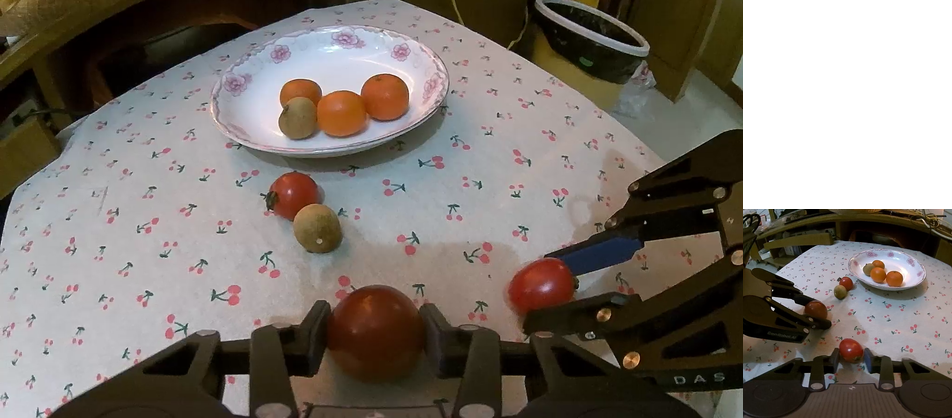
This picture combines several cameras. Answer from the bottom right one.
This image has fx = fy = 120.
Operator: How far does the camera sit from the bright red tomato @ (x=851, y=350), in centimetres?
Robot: 12.8 cm.
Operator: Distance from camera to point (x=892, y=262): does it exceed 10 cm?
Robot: Yes.
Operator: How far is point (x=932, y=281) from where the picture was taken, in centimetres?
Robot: 24.4 cm.
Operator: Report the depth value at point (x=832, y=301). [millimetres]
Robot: 236 mm.
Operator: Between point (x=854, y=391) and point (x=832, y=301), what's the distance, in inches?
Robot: 7.8 in.
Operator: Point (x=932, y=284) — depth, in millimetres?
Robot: 237 mm.
